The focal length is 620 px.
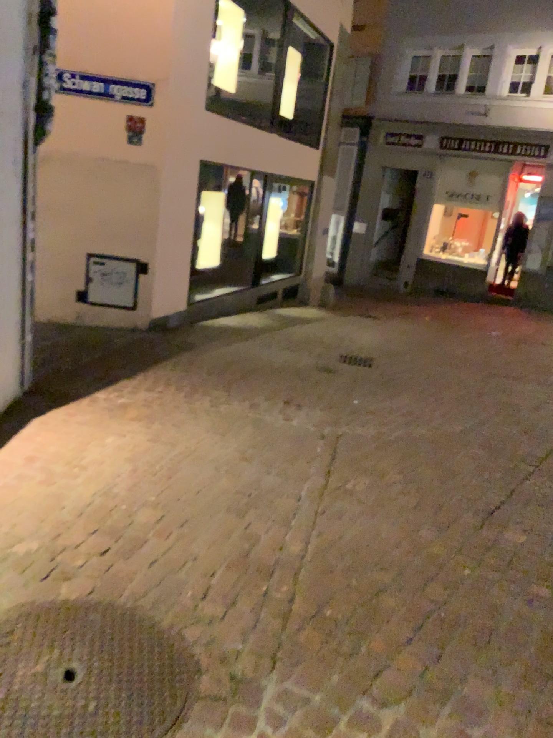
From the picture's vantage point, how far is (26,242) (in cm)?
380

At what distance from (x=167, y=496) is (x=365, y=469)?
1243mm

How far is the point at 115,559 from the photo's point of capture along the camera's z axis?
7.70 ft

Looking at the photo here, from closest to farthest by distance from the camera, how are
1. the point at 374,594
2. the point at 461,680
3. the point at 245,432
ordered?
the point at 461,680, the point at 374,594, the point at 245,432

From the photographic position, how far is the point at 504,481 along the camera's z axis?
140 inches

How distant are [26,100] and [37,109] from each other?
13 centimetres

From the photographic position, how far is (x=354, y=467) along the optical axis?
3.65m

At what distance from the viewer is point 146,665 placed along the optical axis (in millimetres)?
1832

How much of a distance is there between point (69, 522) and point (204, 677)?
1030mm

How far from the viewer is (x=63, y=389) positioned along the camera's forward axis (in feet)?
14.6

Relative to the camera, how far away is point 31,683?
1.71 metres

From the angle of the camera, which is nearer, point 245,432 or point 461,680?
point 461,680

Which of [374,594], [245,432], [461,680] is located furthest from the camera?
[245,432]

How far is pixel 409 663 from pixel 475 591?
0.57m

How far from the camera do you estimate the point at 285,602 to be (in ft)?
7.28

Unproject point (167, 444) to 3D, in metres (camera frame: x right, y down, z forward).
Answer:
(-0.64, 0.49, 3.64)

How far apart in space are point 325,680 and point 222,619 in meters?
0.42

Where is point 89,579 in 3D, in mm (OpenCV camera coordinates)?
(-666, 781, 2201)

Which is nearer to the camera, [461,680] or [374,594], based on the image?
[461,680]

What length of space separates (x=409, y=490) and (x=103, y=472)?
1.62 m

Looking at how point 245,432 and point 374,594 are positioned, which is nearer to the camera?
point 374,594

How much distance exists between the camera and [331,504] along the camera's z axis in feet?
10.2

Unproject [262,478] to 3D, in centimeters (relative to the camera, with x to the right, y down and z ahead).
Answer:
(-7, 64, 334)
